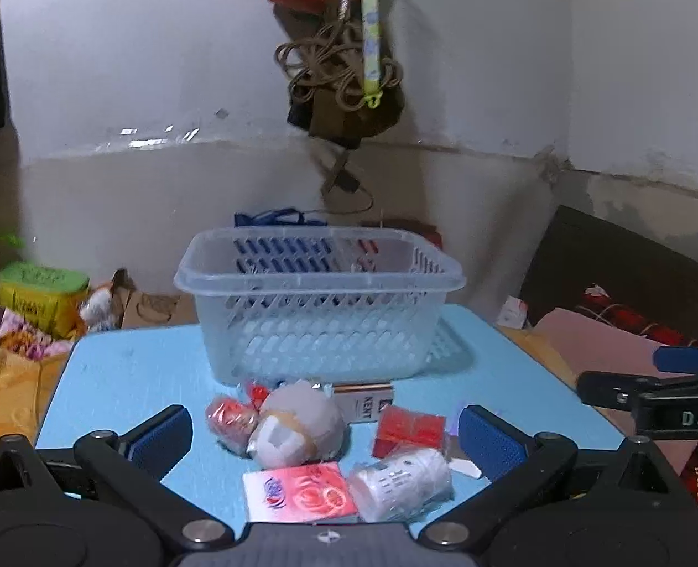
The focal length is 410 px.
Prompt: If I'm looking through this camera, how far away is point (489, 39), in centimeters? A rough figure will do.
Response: 112

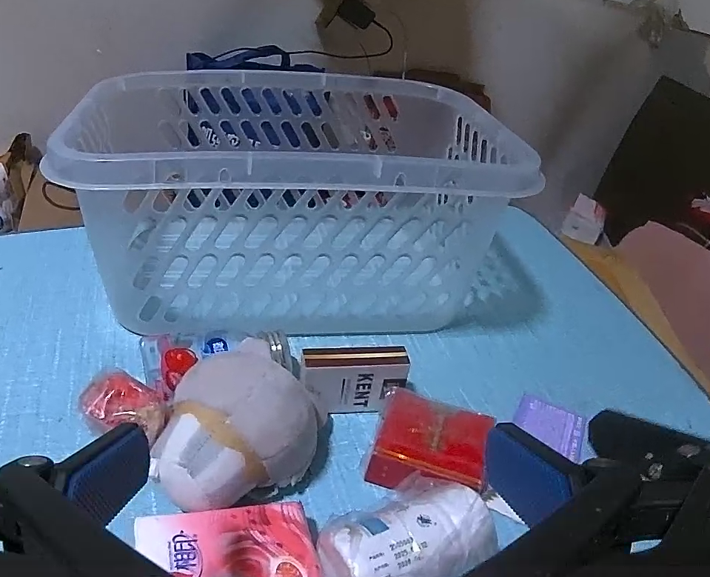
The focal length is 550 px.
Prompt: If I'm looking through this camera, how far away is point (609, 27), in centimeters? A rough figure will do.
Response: 110

